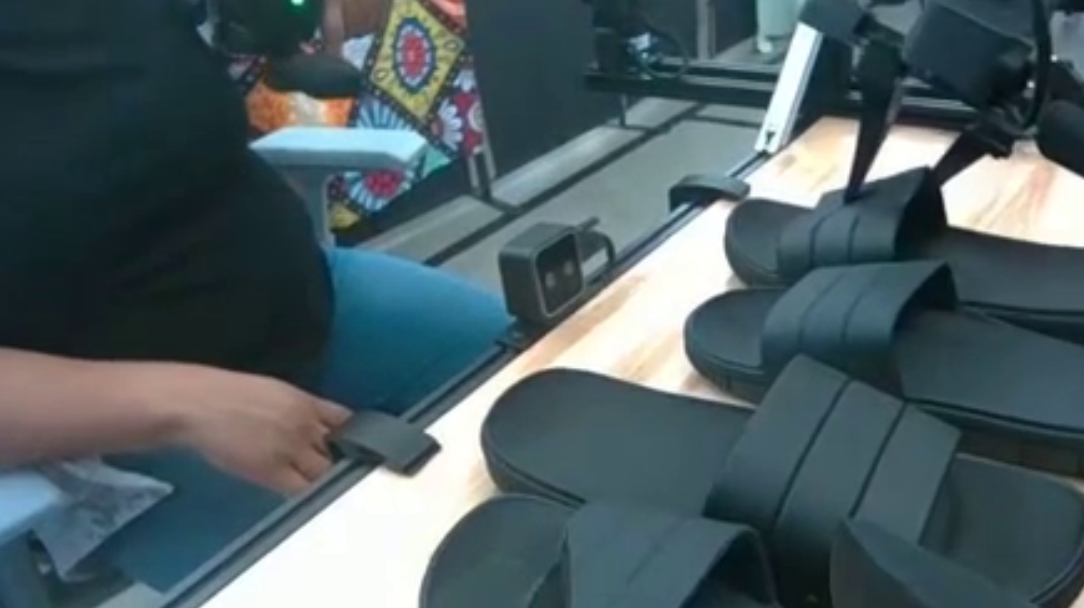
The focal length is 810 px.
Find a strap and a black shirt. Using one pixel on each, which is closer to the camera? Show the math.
Strap: at (838, 454), depth: about 29.1 cm
Black shirt: at (63, 218), depth: about 50.3 cm
Depths: 29.1 < 50.3
Closer: strap
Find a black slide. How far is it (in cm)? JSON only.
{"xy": [1065, 407], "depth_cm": 35.6}
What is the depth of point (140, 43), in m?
0.516
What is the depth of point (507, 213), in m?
2.861
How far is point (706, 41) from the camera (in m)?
4.217
